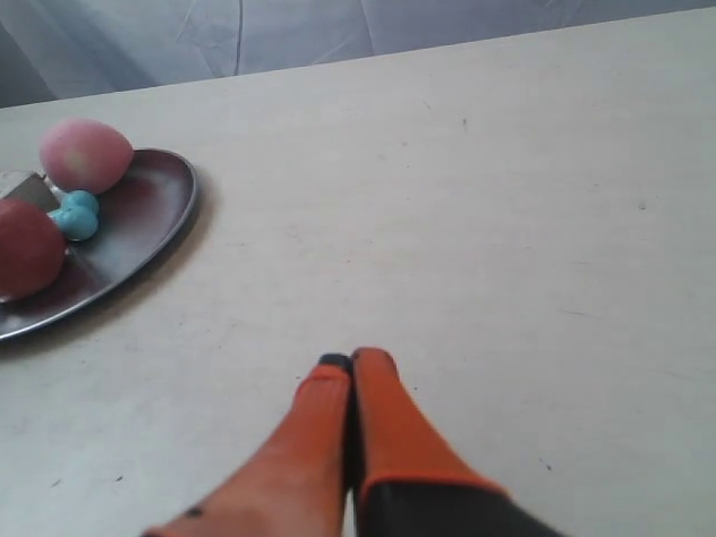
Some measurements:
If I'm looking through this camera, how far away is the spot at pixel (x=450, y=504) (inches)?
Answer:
Approx. 2.6 inches.
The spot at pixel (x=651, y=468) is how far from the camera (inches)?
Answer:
Approx. 9.9 inches.
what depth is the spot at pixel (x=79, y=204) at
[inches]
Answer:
Approx. 19.8 inches.
